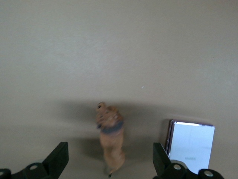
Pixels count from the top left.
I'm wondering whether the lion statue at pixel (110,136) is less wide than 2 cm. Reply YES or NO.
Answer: NO
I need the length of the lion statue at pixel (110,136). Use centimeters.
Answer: 9.3 cm
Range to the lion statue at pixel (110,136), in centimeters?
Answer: 18.6 cm
